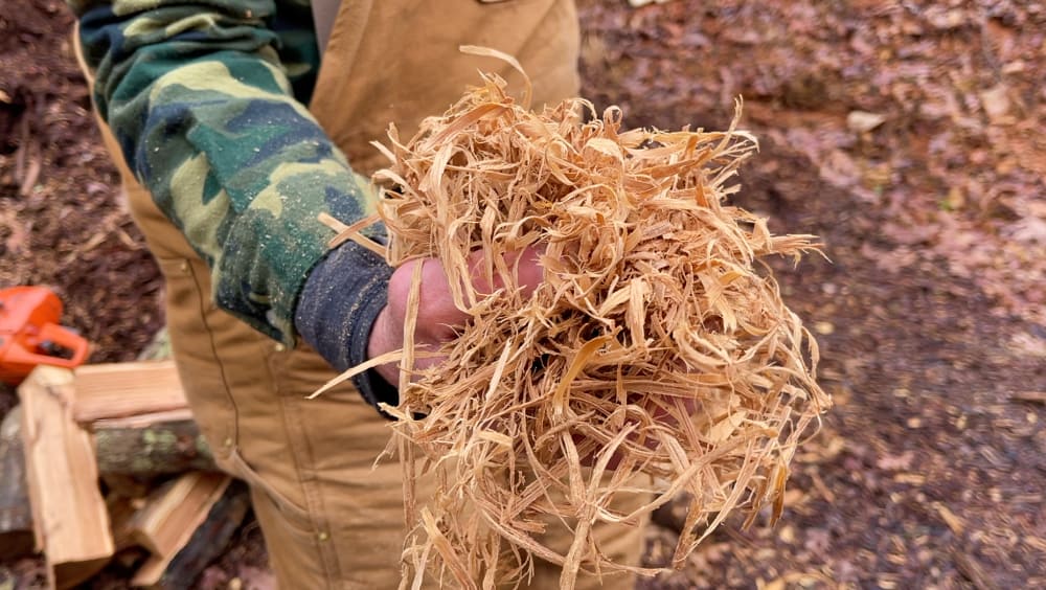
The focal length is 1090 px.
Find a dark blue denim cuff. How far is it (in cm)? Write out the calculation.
Position in the image: (346, 313)
Edge pixels: (336, 248), (376, 407)
Apparent size = sqrt((376 - 336)**2 + (407 - 248)**2) = 164 px
Real size ~ 9.5 cm
Distance = focal length * real size / apparent size = 1090 * 9.5 / 164 = 63.1 cm
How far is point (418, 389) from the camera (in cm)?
54.5
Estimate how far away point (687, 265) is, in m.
0.529
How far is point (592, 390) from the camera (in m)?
0.536
